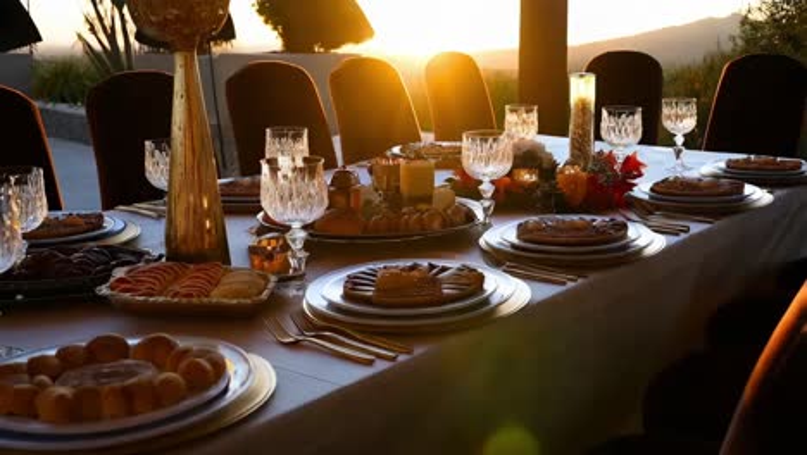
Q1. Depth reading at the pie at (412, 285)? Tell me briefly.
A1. Estimated at 1.93m.

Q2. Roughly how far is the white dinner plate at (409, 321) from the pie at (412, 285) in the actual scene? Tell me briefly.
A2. Close to 0.08m.

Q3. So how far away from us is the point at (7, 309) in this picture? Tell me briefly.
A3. Looks like 1.99m.

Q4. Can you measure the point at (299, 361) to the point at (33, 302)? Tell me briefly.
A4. About 0.46m, straight-line.

